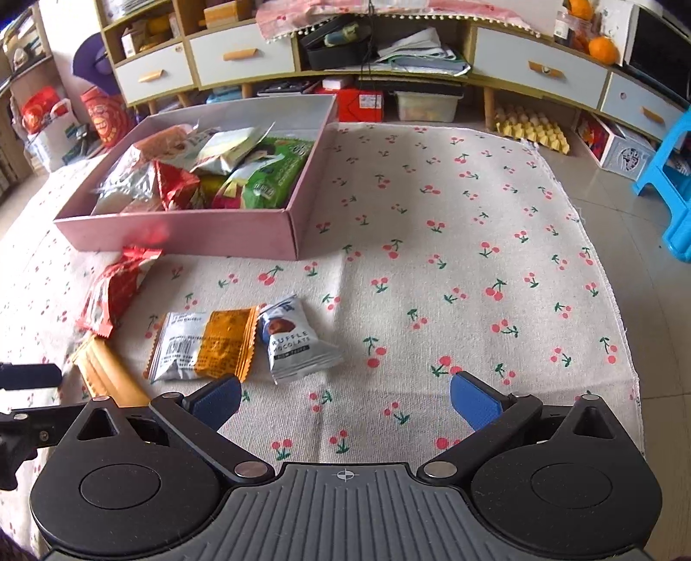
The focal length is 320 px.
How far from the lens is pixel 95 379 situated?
0.512 ft

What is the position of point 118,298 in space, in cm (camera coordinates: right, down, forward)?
(-16.2, 0.1, 18.9)

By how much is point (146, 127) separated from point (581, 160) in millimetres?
1248

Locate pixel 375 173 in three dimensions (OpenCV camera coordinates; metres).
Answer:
(0.025, -0.108, 0.268)

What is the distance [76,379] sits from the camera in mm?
166

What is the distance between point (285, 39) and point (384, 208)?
2.932ft

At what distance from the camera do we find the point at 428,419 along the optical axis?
15.2 centimetres

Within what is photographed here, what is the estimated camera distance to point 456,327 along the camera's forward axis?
0.181 m

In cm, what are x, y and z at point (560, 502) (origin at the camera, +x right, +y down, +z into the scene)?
(3.8, 3.7, 3.9)

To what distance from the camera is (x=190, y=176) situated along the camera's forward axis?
215 mm

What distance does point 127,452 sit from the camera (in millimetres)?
52

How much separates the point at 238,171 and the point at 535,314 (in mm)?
220

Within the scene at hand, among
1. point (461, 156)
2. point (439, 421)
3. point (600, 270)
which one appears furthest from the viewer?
point (461, 156)

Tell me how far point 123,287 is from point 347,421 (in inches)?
7.03

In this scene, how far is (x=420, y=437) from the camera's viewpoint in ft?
0.482

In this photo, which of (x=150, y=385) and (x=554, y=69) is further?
(x=554, y=69)

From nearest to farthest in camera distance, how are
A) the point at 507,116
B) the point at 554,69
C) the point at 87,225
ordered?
the point at 87,225, the point at 554,69, the point at 507,116

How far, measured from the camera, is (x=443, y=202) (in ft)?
0.801

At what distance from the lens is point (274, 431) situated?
0.153m

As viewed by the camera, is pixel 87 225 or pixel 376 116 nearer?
pixel 87 225

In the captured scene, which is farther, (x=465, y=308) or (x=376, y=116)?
(x=376, y=116)

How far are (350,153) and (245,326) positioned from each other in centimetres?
19.9
